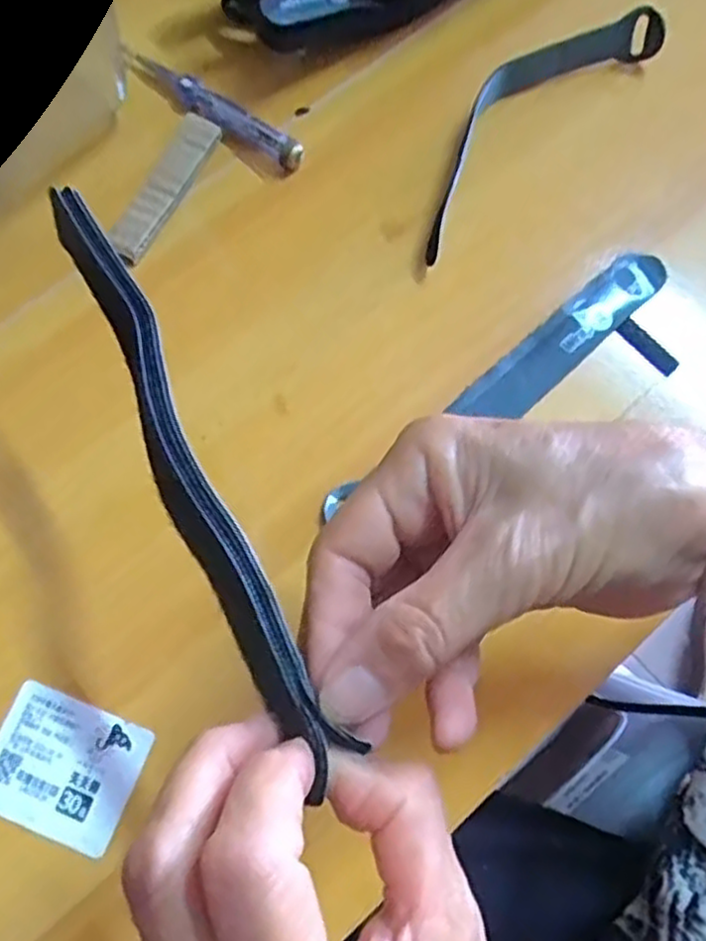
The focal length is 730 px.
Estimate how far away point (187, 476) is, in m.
0.201
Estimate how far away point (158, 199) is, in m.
0.365
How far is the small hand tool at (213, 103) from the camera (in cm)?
37.4
